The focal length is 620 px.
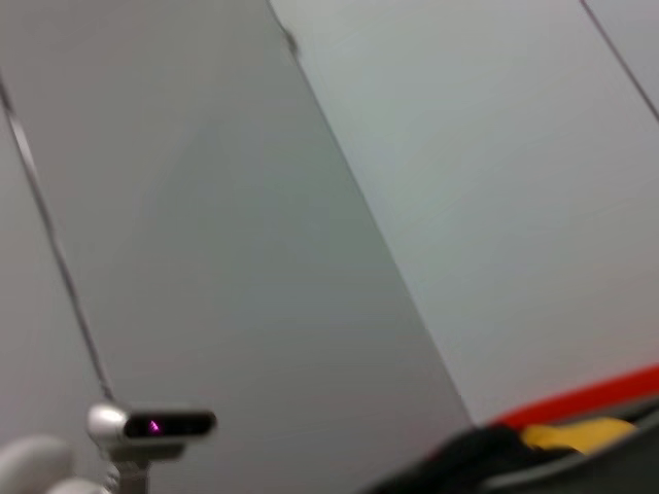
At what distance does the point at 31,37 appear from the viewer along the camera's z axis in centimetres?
77.4

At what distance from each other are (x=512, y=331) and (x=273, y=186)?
37.0 cm

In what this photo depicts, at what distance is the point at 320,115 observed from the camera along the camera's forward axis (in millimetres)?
937

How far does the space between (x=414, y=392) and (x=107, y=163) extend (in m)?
0.49

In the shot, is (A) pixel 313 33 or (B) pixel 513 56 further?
(A) pixel 313 33

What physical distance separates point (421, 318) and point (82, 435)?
1.464ft

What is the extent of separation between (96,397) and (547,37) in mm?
601

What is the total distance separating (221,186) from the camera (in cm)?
82.9

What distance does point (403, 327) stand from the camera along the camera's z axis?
0.86 m

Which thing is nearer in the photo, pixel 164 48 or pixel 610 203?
pixel 610 203

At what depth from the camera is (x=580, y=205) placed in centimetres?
62.6

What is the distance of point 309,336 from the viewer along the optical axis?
0.81 m

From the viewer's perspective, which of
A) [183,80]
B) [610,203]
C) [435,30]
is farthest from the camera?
[183,80]

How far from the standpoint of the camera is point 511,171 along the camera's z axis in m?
0.69

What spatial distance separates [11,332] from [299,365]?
32.6 centimetres

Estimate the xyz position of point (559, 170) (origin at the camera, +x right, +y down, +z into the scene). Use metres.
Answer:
(0.227, -0.080, 0.639)

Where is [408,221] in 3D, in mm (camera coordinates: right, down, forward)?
(98, -38, 853)

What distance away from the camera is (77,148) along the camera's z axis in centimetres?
75.9

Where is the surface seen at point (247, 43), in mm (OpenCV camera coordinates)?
(-130, -300, 915)

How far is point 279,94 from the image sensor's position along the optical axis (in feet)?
3.00

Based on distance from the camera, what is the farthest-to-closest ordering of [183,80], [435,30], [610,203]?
[183,80] > [435,30] > [610,203]

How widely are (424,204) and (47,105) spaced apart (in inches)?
18.94

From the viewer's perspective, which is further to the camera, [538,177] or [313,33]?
[313,33]
